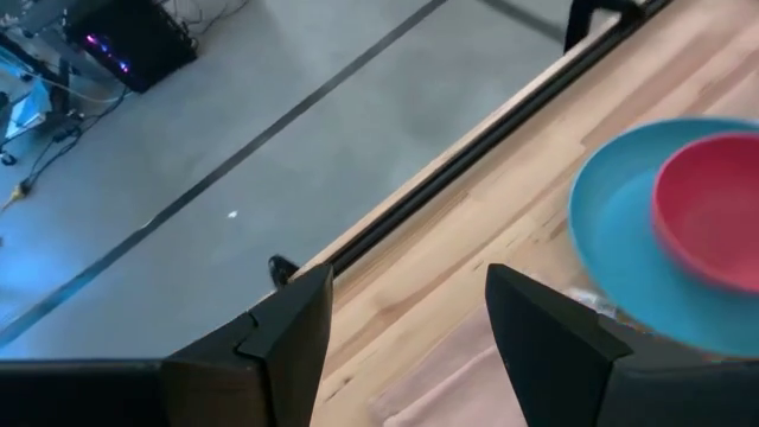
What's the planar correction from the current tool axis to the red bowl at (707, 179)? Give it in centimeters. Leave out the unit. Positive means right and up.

31.3, -3.9

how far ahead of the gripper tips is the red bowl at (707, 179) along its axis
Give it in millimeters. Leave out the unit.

274

